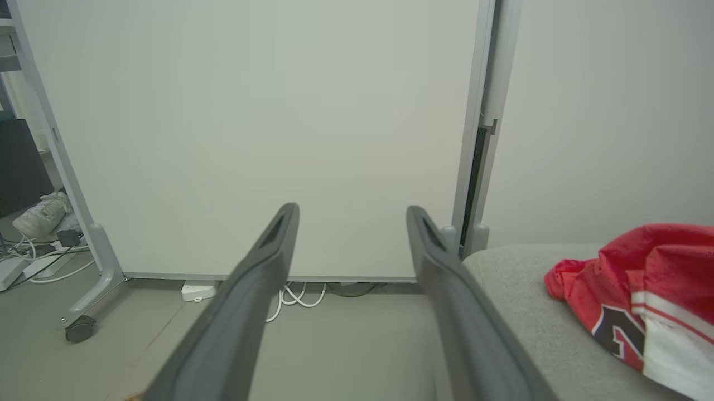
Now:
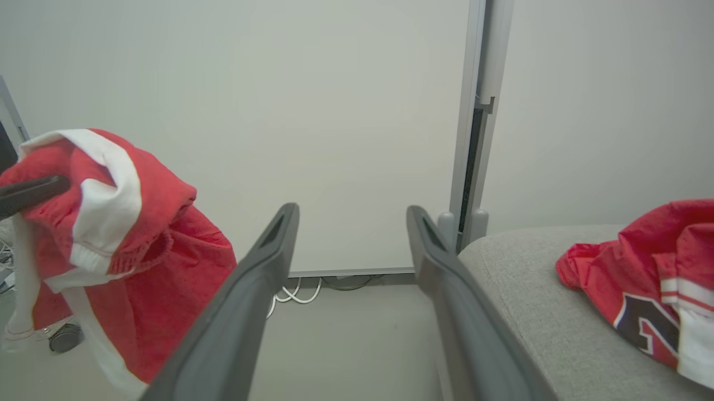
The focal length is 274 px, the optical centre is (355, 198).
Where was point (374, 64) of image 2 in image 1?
[385, 85]
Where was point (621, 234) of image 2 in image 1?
[601, 251]
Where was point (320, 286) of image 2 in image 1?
[324, 291]
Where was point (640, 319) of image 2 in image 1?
[614, 328]
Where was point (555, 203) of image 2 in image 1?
[554, 221]
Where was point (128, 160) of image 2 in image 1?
moved
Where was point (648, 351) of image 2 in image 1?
[619, 355]
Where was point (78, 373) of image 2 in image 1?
[90, 363]
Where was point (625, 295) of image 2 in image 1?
[602, 306]
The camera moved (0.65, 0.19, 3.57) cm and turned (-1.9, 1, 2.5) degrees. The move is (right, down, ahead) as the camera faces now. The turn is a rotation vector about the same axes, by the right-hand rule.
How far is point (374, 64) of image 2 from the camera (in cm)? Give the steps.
Match in image 1: (385, 85)
Lens distortion: small
Corrected for the turn = (385, 85) rotated by (1.9, -1, -2.5) degrees = (375, 73)
Parallax in y = 73 − 64 = 9 px, too small to triangulate
Depth by eye ≈ 50.5 cm
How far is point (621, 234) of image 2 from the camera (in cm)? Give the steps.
Match in image 1: (601, 251)
Lens distortion: too large to triangulate
Depth by eye ≈ 22.5 cm
